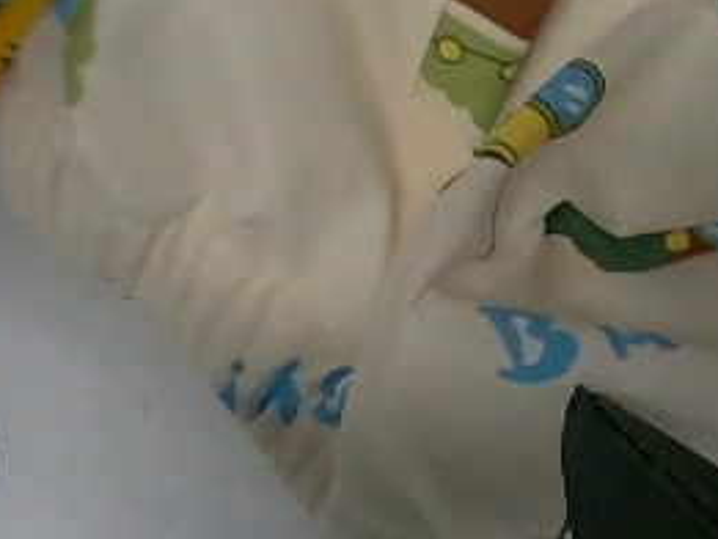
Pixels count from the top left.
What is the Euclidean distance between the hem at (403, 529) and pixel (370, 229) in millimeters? 56 mm
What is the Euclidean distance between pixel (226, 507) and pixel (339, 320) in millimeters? 68 mm
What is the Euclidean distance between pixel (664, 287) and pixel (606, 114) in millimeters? 30 mm
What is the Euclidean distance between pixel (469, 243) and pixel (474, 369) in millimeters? 21 mm
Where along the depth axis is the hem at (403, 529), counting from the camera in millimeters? 198 mm
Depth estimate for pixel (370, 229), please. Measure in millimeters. 205 mm
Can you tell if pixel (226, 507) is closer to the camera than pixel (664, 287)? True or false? false
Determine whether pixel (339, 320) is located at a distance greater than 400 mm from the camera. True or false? false
